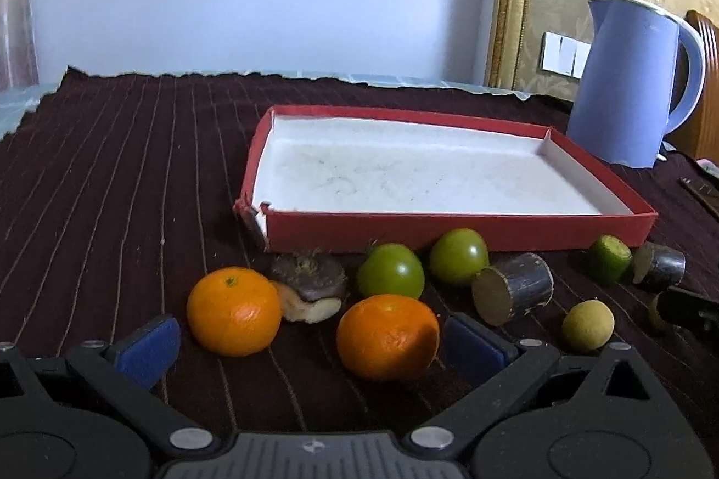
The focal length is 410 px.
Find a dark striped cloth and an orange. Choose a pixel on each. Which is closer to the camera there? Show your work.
Dark striped cloth: pixel (89, 221), depth ≈ 25.9 cm
Orange: pixel (232, 308), depth ≈ 16.5 cm
Compare the depths: 16.5 < 25.9
Closer to the camera: orange
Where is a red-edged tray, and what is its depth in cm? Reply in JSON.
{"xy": [333, 179], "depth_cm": 33.0}
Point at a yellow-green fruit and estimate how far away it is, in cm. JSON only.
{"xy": [589, 325], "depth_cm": 17.3}
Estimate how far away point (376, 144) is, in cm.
39.7
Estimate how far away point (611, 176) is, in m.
0.310
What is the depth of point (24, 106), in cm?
52.1
